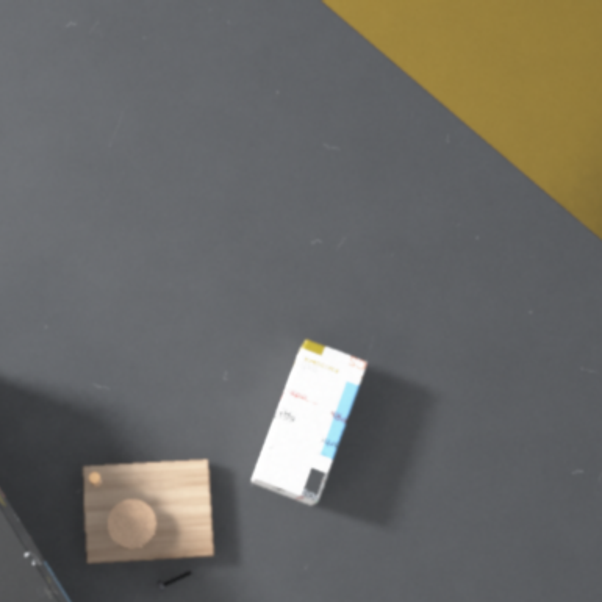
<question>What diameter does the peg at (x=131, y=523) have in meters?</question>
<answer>0.03</answer>
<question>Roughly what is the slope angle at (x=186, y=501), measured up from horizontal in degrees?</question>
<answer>0</answer>
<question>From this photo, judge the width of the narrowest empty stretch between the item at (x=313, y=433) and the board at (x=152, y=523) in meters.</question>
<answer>0.03</answer>
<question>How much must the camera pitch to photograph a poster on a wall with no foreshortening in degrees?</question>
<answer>73</answer>
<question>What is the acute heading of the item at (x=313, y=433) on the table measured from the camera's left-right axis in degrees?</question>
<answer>70</answer>
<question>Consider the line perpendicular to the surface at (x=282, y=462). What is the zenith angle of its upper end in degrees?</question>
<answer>0</answer>
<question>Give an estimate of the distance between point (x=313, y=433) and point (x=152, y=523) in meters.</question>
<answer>0.13</answer>
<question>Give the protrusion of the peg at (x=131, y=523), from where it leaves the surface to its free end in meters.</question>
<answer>0.01</answer>
